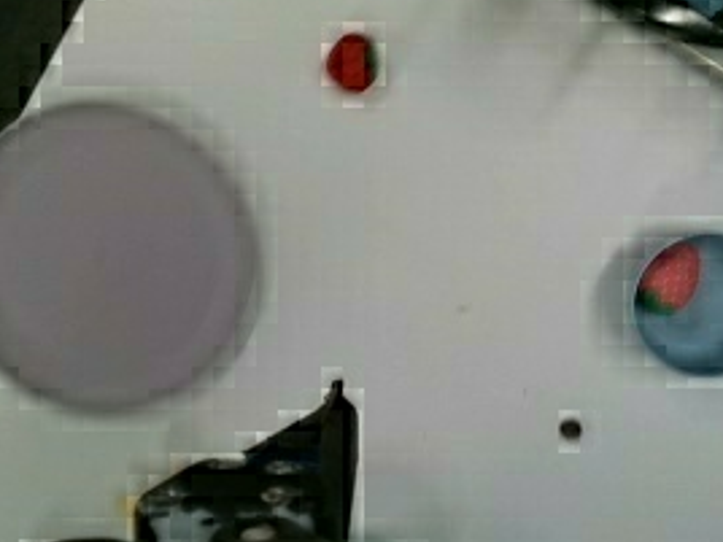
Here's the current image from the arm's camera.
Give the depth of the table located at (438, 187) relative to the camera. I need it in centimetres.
The table located at (438, 187) sits about 58.7 cm away.
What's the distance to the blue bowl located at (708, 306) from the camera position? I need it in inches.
Roughly 22.8 in.
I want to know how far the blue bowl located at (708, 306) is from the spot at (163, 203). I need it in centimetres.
Around 38.9 cm, point to point.
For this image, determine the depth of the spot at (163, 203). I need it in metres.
Close to 0.583 m.
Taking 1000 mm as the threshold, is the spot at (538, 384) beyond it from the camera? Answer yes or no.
no
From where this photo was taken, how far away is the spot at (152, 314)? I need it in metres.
Somewhere near 0.589 m.
